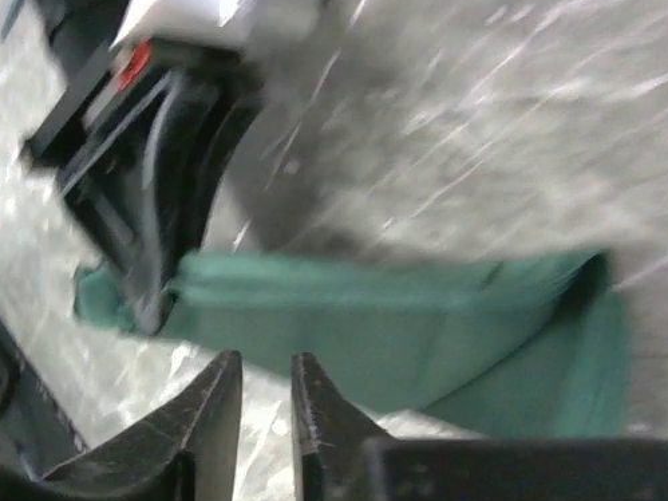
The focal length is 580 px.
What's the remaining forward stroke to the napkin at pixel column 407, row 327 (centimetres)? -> 7.0 centimetres.
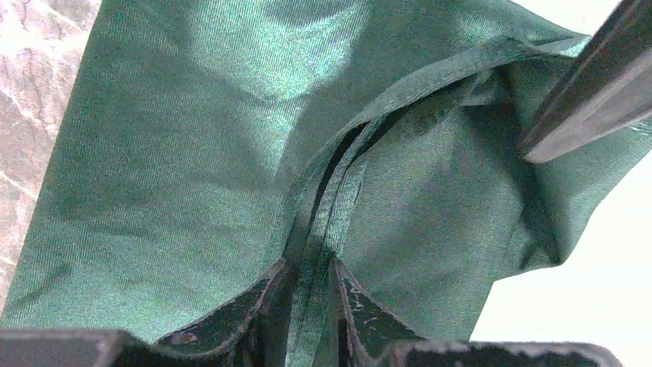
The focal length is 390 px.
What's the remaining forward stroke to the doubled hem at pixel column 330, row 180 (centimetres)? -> 2.0 centimetres.
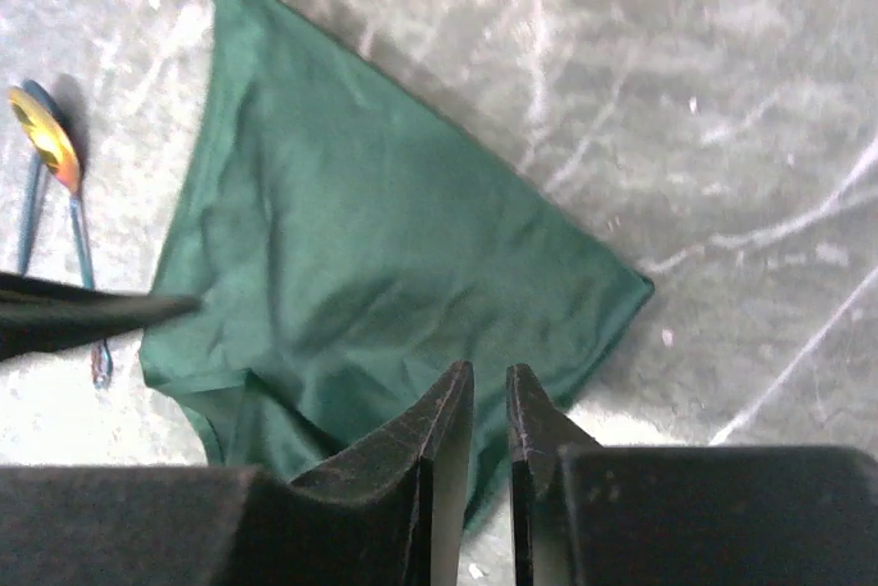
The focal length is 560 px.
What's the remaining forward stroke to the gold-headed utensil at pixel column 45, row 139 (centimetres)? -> 23.9 centimetres.
